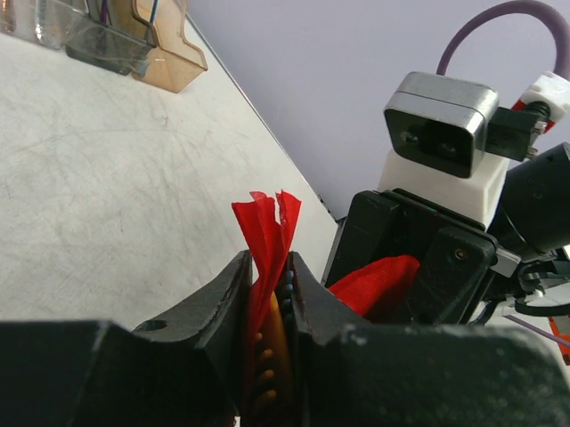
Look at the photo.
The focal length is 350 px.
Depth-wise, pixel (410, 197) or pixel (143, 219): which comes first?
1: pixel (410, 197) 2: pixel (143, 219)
1
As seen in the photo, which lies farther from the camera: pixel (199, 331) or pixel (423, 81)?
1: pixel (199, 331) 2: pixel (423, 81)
2
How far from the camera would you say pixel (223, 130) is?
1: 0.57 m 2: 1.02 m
1
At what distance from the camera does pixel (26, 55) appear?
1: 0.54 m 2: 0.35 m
2
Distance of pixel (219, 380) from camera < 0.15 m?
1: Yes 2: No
1
